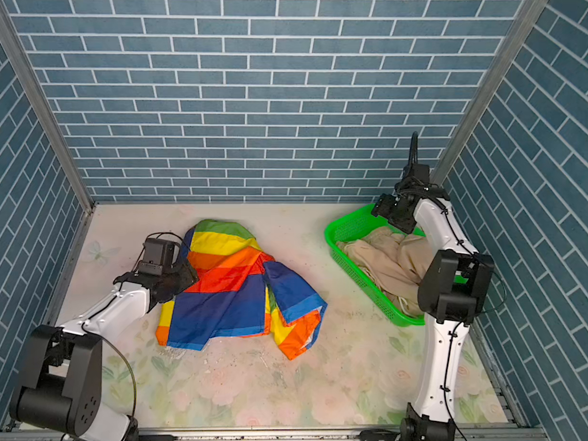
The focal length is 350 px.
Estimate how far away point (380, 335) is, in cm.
93.4
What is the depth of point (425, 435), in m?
0.657
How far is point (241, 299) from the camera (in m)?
0.924
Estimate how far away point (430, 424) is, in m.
0.655
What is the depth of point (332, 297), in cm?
100.6
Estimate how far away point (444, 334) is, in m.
0.645
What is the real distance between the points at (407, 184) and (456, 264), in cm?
30.3
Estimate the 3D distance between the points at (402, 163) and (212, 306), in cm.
77.3
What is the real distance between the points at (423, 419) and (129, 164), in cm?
104.4
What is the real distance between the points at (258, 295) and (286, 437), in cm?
33.1
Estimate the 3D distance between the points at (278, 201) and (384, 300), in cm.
54.2
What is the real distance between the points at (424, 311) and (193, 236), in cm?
64.6
